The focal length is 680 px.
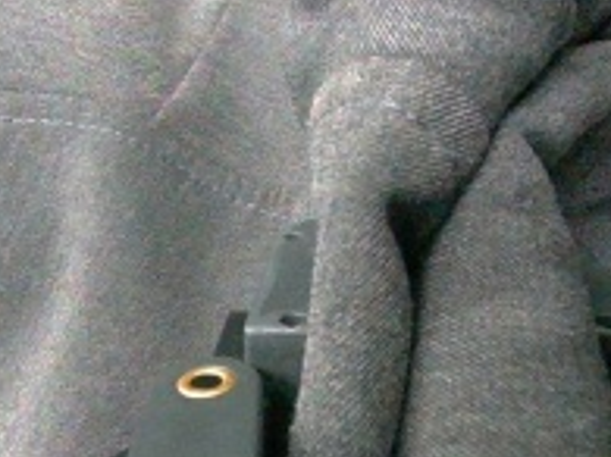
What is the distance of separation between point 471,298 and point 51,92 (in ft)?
0.30

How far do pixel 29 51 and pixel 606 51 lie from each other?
0.345 feet

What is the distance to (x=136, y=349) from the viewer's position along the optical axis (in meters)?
0.11

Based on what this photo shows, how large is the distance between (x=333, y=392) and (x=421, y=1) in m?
0.05

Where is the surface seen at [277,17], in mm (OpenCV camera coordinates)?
(-5, -43, 139)

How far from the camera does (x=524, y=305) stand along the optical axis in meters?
0.07

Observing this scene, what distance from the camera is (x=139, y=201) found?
12.2 cm

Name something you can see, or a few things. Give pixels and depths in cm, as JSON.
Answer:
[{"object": "cloth", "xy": [443, 186], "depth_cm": 8.1}]

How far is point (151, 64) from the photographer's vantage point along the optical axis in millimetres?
139

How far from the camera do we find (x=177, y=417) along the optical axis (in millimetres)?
71

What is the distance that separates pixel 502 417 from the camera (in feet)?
0.21

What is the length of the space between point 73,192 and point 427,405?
79 mm

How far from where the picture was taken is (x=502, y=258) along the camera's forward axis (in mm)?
76

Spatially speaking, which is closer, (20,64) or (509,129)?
(509,129)

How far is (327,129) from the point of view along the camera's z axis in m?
0.09

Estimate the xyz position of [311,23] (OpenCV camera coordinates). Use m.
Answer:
(0.001, -0.037, 0.122)

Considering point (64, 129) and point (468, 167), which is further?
point (64, 129)

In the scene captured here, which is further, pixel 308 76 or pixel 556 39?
pixel 308 76
